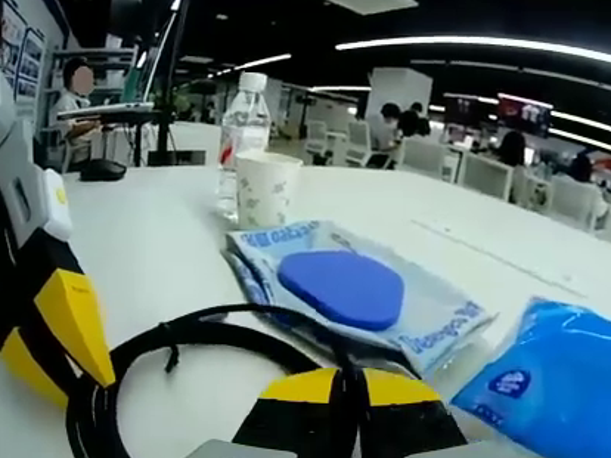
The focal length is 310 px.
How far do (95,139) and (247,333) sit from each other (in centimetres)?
189.0

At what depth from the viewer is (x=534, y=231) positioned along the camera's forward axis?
0.55 meters

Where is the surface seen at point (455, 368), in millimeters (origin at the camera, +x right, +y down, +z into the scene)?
(90, 87, 163)

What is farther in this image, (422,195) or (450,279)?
(422,195)

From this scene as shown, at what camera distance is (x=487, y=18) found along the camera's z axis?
2664mm

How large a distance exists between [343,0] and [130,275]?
3.89 metres

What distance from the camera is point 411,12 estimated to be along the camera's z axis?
3128 millimetres

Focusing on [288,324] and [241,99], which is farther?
[241,99]

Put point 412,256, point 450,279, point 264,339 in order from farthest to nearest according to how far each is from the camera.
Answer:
point 412,256, point 450,279, point 264,339

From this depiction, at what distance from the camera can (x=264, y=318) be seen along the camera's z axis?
0.656 ft

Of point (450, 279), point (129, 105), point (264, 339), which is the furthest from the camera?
point (129, 105)

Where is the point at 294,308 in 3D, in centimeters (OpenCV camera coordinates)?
(-0.8, 5.2, 20.5)

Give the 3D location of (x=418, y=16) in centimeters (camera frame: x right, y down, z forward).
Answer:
(136.0, -275.8, 318.2)

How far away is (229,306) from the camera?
18.6cm

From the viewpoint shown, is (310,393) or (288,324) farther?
(288,324)

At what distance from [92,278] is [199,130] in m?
2.16

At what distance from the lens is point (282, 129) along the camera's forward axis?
4.98m

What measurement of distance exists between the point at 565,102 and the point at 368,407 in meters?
5.20

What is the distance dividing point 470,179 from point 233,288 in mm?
2893

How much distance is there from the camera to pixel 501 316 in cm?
22.2

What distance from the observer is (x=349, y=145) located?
3.58 metres

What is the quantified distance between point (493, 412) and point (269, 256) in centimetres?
20.9

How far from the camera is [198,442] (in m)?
0.10
